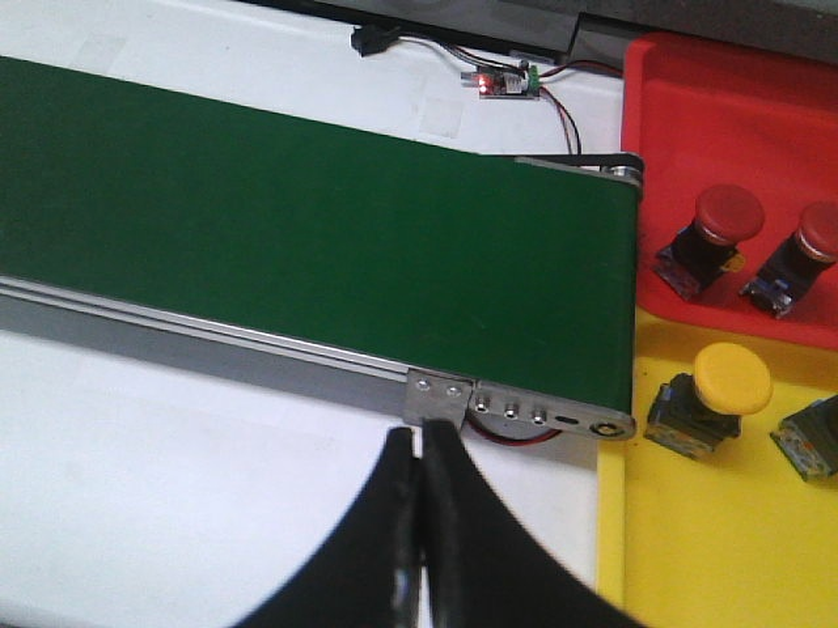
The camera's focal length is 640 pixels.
Suppose the red-capped push button @ column 728, row 212 was the goal and the gripper had been traveling to the left as the camera sees it. Has it overshot or stopped short? overshot
Could the gripper sweep through the whole right half of the photo and hit the red-capped push button @ column 728, row 212? yes
